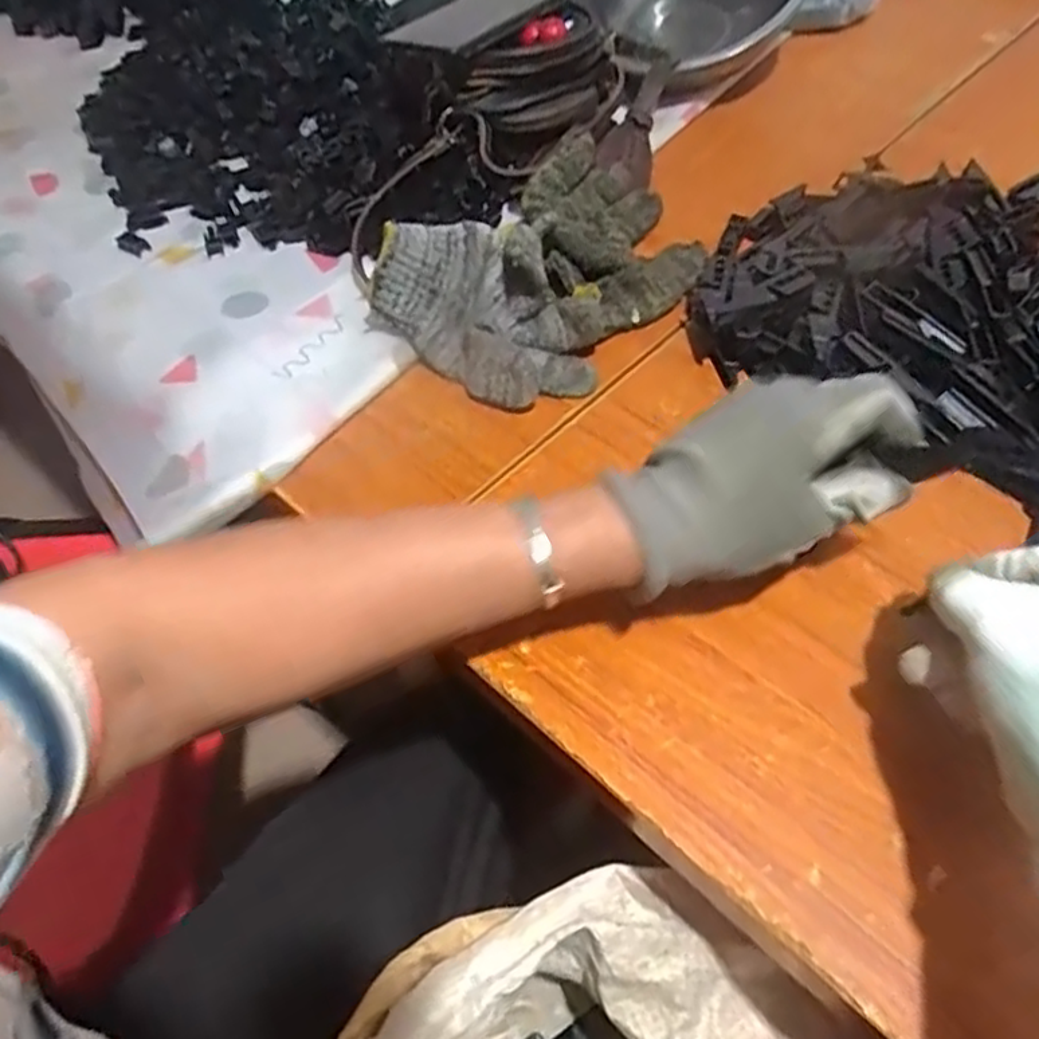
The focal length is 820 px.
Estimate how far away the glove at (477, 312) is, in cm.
51.3
